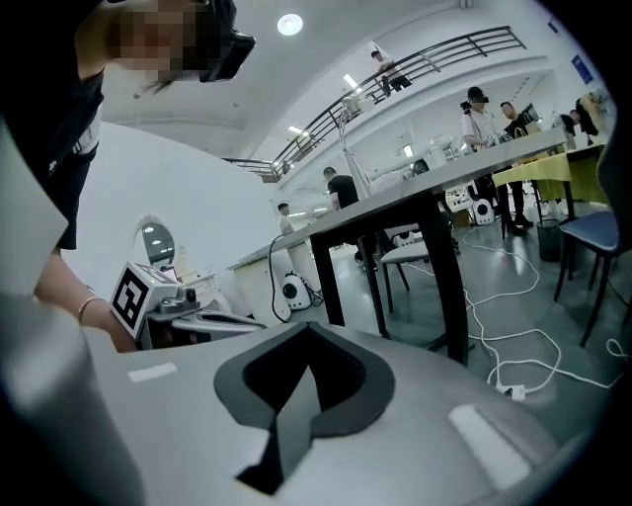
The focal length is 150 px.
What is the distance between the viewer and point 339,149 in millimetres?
2951

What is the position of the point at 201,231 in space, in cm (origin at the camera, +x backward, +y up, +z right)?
(-153.9, 20.8, -131.8)

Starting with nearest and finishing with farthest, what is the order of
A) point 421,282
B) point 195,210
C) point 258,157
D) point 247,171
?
1. point 421,282
2. point 195,210
3. point 247,171
4. point 258,157

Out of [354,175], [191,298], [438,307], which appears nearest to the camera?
[191,298]

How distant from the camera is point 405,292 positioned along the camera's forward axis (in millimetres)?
1176

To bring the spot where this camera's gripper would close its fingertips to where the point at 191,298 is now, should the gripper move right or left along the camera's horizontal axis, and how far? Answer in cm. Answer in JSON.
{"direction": "left", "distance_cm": 15.9}

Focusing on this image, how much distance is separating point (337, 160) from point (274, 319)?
11.956 ft

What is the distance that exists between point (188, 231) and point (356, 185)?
1837 mm

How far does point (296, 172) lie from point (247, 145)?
323.7 cm

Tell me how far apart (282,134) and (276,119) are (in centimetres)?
170.9

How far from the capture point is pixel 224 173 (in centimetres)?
187.2

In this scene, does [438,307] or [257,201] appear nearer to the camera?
[438,307]

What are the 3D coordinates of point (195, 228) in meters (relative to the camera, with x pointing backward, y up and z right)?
(-1.485, 0.240, -1.381)

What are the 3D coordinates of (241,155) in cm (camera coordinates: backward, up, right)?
(-548.2, 404.2, -306.8)

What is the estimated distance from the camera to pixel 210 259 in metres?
1.560

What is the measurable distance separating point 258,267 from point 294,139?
4.065 m

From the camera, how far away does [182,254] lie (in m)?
1.331

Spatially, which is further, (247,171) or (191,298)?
(247,171)

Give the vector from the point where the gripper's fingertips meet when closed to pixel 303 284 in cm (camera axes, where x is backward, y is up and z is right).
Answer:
(-156.4, -34.5, -9.5)

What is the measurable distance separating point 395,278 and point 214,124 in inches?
271.50

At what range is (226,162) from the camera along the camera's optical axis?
6.256 ft

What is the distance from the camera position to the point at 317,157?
10.925 feet

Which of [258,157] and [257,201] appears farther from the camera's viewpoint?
[258,157]

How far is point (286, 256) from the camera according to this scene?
2.268 m

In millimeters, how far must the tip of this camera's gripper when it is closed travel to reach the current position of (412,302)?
1229

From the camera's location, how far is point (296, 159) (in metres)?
4.243

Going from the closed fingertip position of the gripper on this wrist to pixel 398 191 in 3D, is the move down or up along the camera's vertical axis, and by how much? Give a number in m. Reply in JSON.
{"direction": "up", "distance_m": 0.113}
